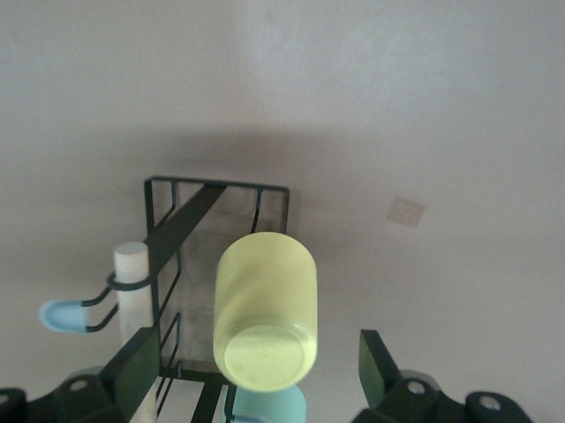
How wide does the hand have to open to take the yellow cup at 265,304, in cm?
Approximately 6.5 cm
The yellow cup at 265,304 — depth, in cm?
Approximately 19.9 cm
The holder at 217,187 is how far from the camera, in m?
Approximately 0.301 m
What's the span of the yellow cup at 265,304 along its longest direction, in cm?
Approximately 10.3 cm
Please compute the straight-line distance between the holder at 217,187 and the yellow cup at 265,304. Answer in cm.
Approximately 13.6 cm
